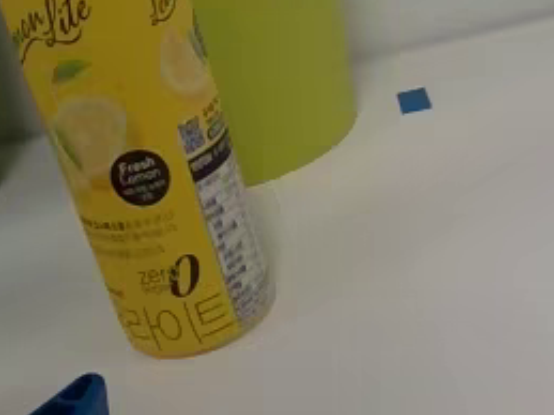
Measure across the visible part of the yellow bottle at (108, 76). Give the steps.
Real span ≈ 6.1 cm
Edge pixels: (33, 100), (202, 47)
Span in pixels = sqrt((202 - 33)^2 + (100 - 47)^2) = 177 px
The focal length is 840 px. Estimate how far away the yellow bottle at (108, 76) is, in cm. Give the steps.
Depth = focal length * real span / span in pixels = 840 * 6.1 / 177 = 28.9 cm
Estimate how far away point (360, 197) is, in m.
0.425
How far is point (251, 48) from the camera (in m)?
0.434
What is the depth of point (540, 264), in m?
0.339
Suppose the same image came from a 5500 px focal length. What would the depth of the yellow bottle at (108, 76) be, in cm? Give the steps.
Depth = focal length * real span / span in pixels = 5500 * 6.1 / 177 = 189.5 cm
